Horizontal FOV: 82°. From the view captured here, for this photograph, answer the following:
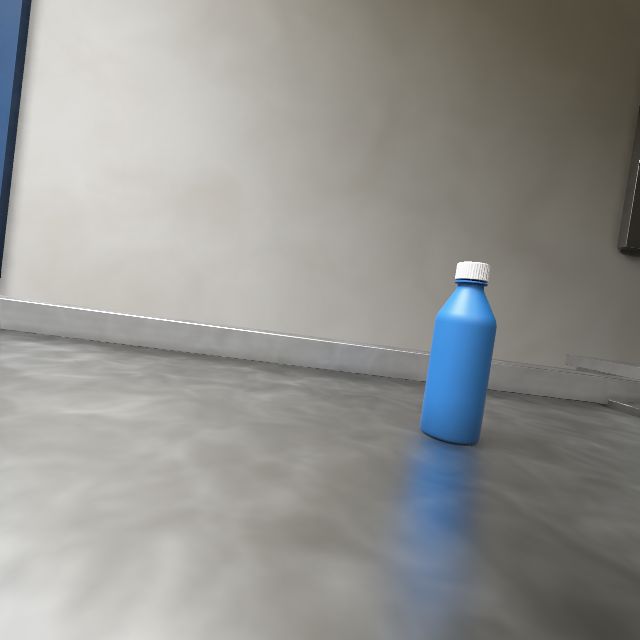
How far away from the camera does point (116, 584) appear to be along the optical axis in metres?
0.130

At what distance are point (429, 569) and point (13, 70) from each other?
1806mm

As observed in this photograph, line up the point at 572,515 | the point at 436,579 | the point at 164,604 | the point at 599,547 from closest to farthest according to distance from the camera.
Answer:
the point at 164,604 < the point at 436,579 < the point at 599,547 < the point at 572,515

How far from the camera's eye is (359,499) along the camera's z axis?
0.214m

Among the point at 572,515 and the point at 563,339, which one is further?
the point at 563,339

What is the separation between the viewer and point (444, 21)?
139.3 cm

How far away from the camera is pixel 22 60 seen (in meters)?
1.272

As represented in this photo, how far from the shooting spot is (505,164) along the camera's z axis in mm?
1434

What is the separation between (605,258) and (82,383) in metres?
1.808

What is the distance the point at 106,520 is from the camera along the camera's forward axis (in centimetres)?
16.4

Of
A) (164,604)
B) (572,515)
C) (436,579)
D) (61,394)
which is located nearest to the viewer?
(164,604)

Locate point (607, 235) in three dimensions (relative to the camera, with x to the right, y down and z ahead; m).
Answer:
(1.157, -0.340, 1.479)

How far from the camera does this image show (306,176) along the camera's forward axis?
1375 mm

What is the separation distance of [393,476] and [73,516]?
184mm

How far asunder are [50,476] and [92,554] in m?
0.074

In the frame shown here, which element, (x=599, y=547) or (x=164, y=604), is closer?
(x=164, y=604)

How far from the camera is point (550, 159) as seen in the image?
144.8 centimetres

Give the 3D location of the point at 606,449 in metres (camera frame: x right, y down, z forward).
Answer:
(0.306, 0.138, 0.393)

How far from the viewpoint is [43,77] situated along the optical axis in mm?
1289

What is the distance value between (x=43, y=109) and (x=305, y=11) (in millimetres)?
1002

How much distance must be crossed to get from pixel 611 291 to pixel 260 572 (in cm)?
181.9

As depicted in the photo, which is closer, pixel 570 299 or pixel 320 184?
pixel 320 184

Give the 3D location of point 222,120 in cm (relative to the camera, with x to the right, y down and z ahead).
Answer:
(-35.6, -72.9, 134.3)
